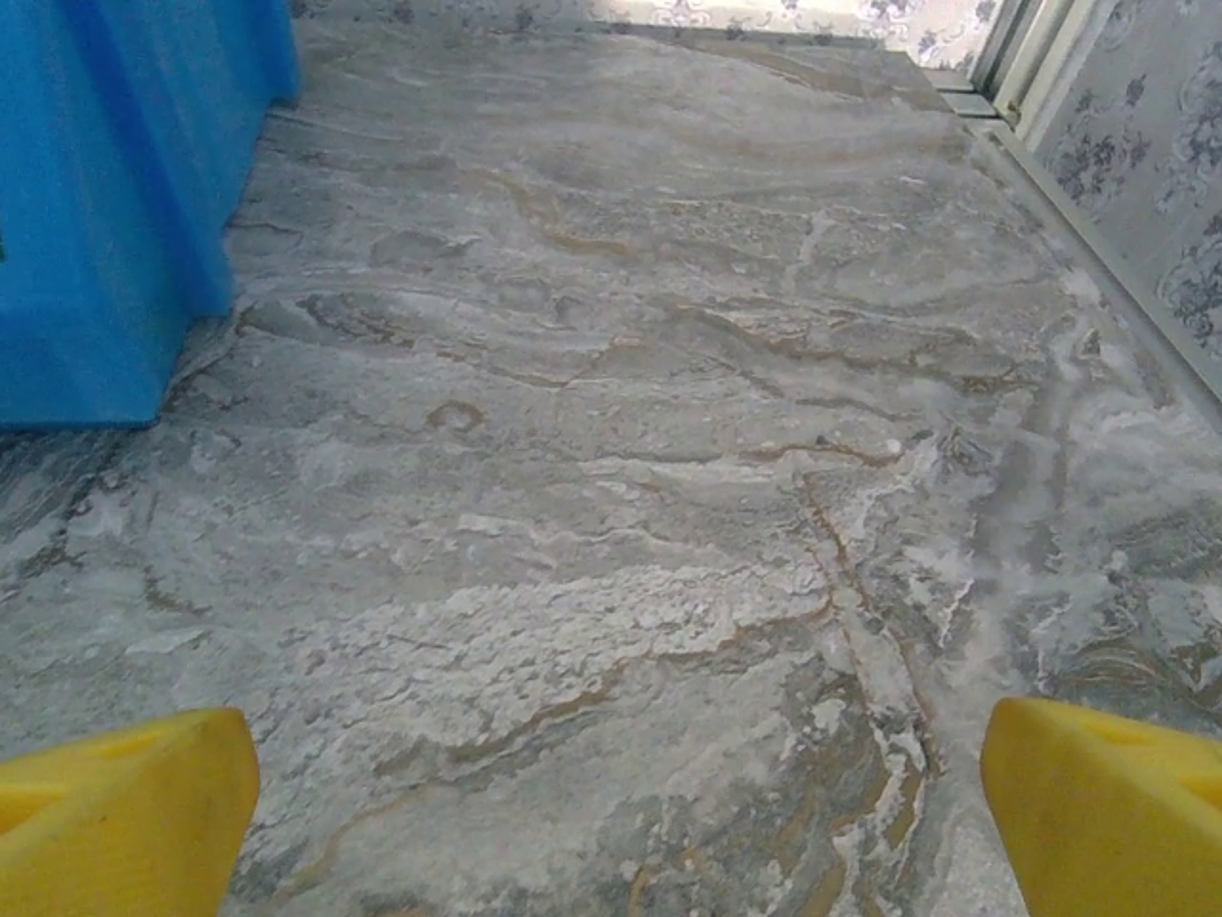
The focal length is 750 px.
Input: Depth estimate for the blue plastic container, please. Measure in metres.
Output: The blue plastic container sits about 0.17 m away.
